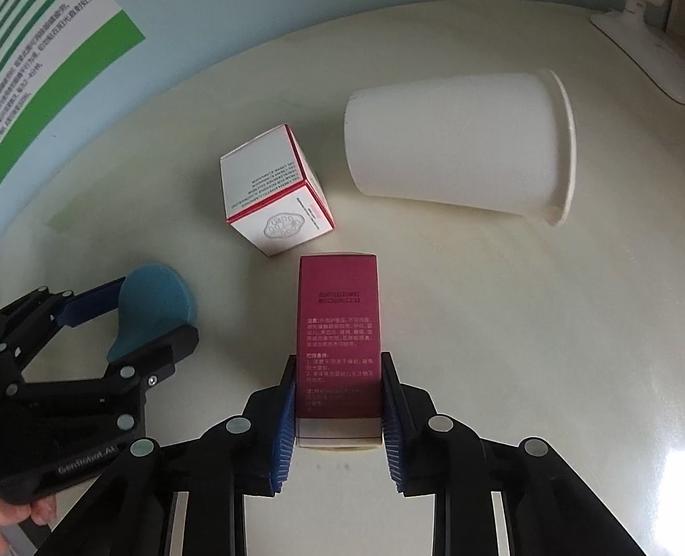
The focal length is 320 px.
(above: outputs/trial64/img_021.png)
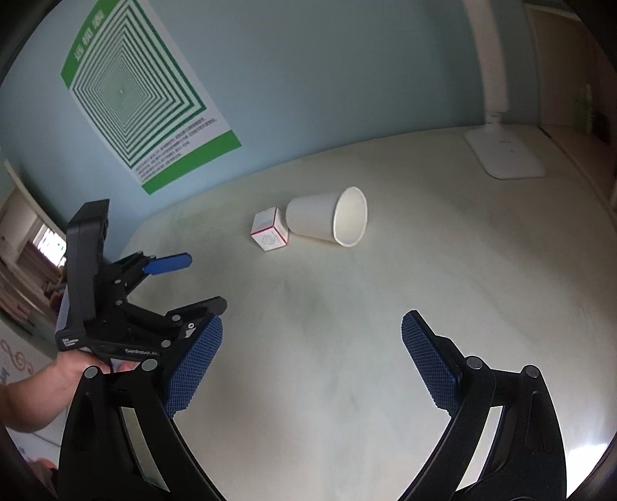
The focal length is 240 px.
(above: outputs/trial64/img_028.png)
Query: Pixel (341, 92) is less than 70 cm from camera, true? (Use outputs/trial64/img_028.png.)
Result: yes
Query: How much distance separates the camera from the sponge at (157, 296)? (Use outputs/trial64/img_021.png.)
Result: About 16.0 cm.
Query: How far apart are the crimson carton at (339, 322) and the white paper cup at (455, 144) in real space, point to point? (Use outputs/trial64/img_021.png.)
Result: About 7.6 cm apart.
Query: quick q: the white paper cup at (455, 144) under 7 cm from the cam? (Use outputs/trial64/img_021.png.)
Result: no
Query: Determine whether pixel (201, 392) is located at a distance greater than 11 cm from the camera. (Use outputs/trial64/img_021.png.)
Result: yes
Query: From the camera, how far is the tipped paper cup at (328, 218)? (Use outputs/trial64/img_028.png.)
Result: I'd say 25.3 cm.
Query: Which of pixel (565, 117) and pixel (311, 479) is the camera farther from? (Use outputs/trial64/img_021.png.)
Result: That's pixel (311, 479).
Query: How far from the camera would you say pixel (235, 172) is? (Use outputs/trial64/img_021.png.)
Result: It's about 14.1 cm away.
